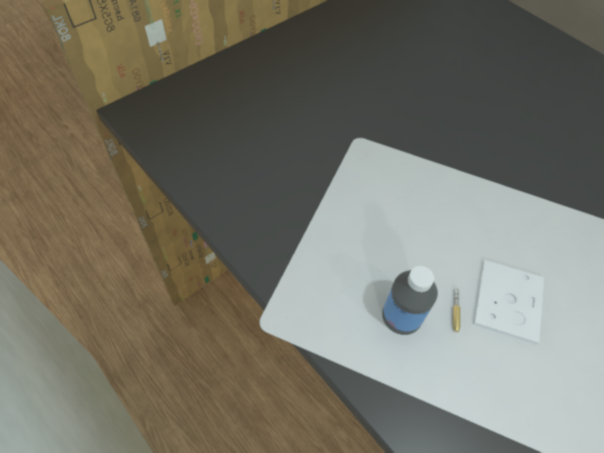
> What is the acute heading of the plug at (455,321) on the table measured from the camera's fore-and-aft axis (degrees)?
8
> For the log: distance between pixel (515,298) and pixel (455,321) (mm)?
106
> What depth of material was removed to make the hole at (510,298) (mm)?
5
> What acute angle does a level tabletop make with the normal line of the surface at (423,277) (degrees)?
90
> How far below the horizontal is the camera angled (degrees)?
56
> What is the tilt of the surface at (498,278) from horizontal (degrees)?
0
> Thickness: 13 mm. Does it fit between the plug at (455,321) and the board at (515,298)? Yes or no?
Yes
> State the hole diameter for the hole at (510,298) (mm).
18
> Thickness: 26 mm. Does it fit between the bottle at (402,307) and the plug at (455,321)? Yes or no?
Yes
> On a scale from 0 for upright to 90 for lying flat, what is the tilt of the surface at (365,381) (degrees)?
90
